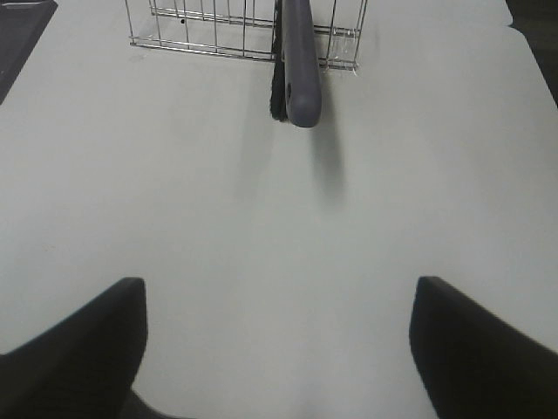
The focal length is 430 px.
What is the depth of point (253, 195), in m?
0.427
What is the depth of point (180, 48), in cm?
57.2
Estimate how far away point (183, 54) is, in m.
0.565
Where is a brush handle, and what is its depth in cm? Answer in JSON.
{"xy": [302, 89], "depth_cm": 31.6}
